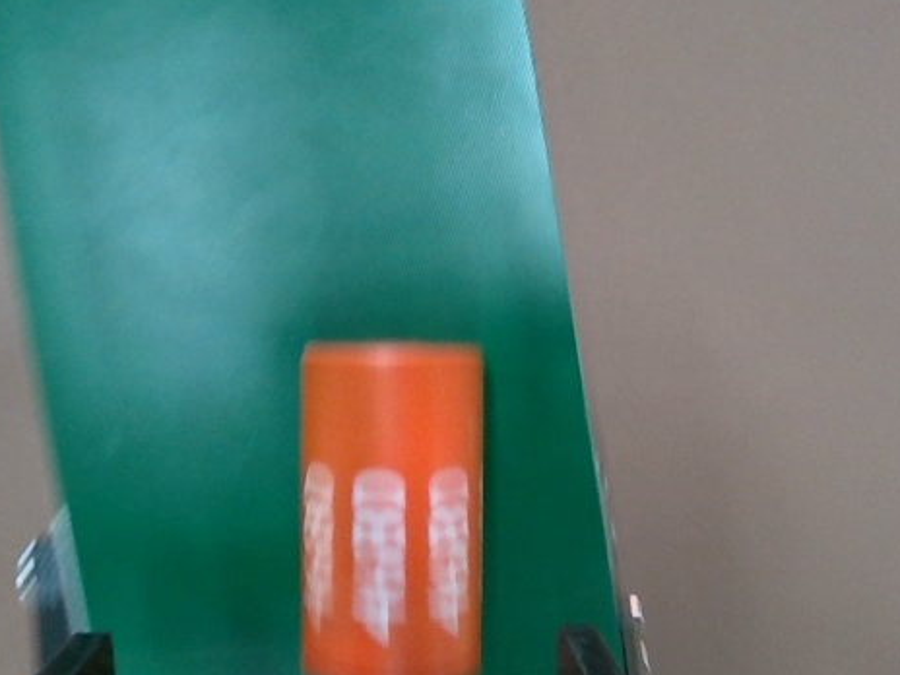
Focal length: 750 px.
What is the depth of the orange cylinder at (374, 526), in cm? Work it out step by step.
True size: about 4.6 cm
Edge pixels: (303, 526), (482, 526)
Size in pixels = 482 - 303 = 179 px
Depth = focal length * true size / size in pixels = 750 * 4.6 / 179 = 19.3 cm
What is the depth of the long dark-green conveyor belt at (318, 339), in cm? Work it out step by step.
True size: about 14.3 cm
Edge pixels: (43, 382), (567, 301)
Size in pixels = sqrt((567 - 43)^2 + (382 - 301)^2) = 530 px
Depth = focal length * true size / size in pixels = 750 * 14.3 / 530 = 20.2 cm
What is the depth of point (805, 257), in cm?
28.3
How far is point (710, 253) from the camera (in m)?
0.281
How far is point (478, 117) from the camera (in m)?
0.203
